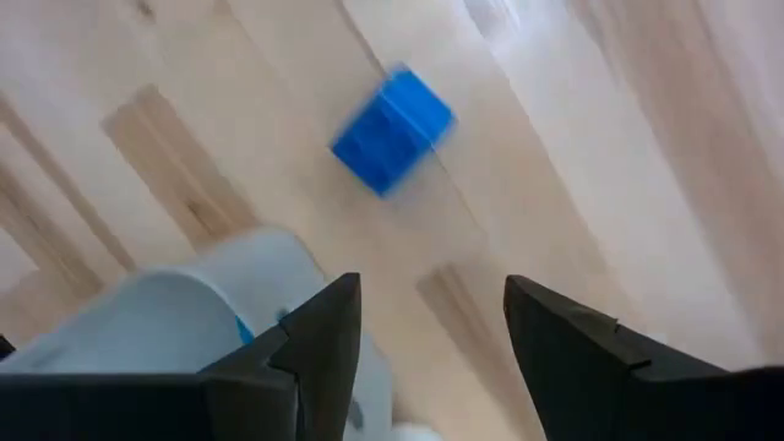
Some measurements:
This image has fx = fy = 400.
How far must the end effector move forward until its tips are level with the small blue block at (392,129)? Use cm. About 7.1 centimetres
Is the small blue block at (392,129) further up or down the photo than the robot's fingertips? Up
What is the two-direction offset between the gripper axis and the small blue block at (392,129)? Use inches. 0.6 inches to the left and 1.3 inches up
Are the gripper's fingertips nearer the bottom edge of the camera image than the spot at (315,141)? Yes
